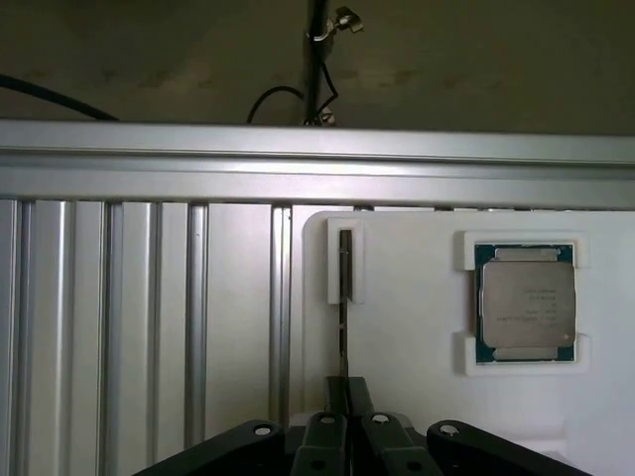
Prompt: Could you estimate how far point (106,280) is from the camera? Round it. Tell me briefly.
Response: Estimated at 19cm.

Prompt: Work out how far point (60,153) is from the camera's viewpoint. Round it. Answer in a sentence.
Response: Its depth is about 19cm.

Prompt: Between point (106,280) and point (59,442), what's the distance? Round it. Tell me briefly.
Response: About 8cm.

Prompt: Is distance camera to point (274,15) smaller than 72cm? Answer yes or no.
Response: No.

